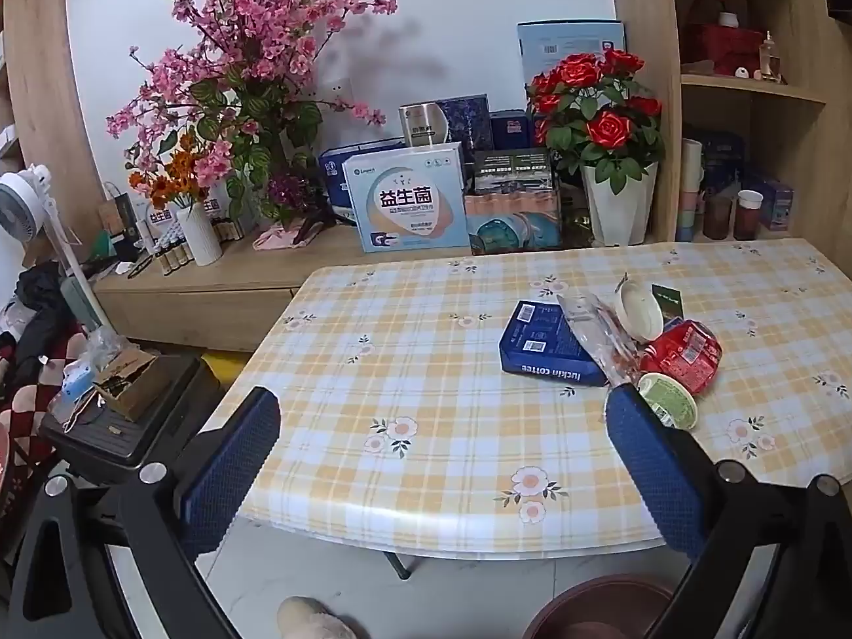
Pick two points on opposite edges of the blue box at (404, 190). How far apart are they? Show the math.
Physical span ≈ 24.3 cm
Endpoints: (401, 148), (410, 249)
Span in the image = √((410 - 401)² + (249 - 148)²) = 101 px
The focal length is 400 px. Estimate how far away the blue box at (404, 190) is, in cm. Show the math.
Distance from the camera = focal length · physical span / span in the image = 400 · 24.3 / 101 = 96.2 cm
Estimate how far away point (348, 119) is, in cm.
112.9
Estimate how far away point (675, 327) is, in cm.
44.5
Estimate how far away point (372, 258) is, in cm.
97.5
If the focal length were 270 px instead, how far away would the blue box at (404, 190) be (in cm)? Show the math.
Distance from the camera = focal length · physical span / span in the image = 270 · 24.3 / 101 = 65.0 cm
